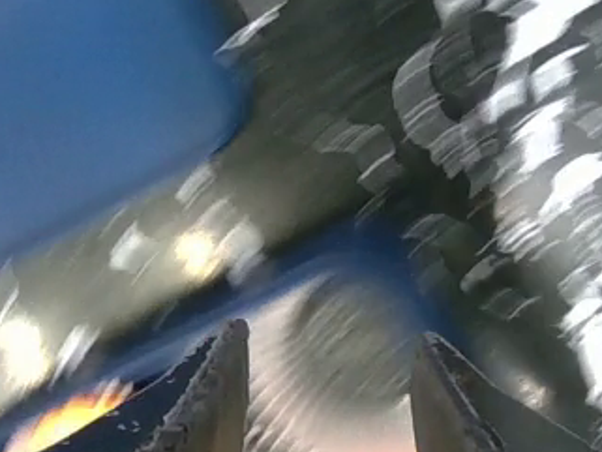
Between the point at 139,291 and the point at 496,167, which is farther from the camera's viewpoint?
the point at 139,291

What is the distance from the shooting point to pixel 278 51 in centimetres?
23.9

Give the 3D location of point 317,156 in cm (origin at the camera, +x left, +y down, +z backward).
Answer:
(-0.6, -2.3, -24.4)

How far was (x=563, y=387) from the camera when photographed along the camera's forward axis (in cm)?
24.5

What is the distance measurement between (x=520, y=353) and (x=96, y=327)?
152 mm

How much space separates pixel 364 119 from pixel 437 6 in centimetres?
4.1

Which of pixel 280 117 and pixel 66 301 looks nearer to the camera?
pixel 280 117

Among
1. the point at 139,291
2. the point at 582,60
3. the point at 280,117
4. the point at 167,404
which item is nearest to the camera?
the point at 167,404

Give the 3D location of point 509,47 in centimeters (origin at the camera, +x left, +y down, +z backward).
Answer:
(-6.4, -5.5, -22.6)

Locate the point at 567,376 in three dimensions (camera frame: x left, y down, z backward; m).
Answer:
(-0.091, 0.051, -0.244)

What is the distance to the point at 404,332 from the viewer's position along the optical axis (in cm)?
23.8

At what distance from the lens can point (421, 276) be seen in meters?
0.246

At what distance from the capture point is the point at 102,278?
26.7cm

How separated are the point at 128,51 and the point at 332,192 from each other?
0.082 meters

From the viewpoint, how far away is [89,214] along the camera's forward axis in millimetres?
263

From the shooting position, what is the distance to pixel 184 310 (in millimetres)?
264

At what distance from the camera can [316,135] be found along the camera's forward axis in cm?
24.3

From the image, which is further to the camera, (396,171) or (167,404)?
(396,171)

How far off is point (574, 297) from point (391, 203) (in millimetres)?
68

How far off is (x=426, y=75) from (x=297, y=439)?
12.5cm

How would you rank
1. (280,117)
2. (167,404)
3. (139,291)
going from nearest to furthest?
(167,404)
(280,117)
(139,291)

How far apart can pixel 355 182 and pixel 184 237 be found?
0.206 feet

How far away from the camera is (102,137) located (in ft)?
0.839
